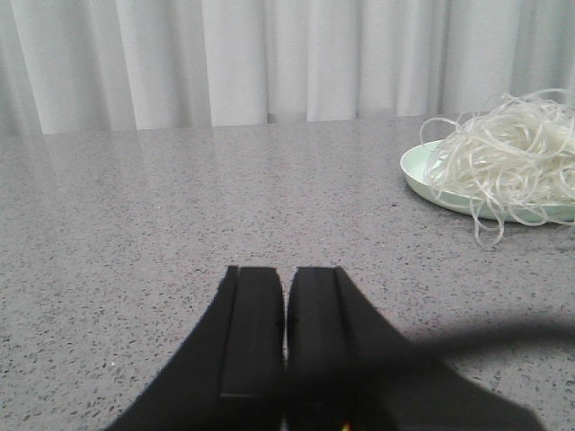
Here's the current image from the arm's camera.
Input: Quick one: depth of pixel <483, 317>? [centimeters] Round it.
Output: 24
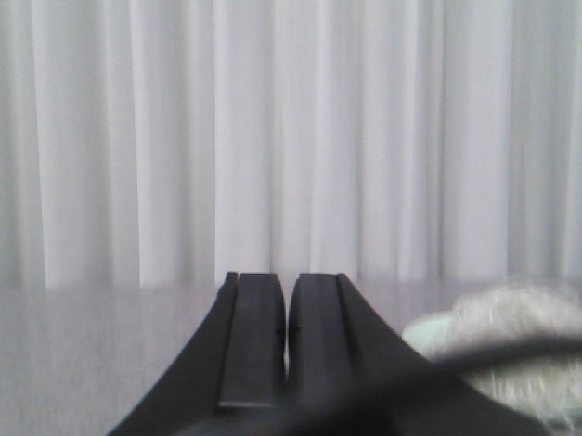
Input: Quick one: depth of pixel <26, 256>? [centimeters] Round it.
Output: 78
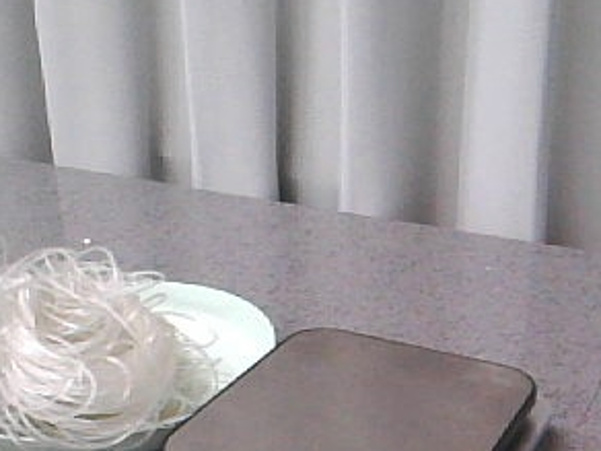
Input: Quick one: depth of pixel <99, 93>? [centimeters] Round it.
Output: 94
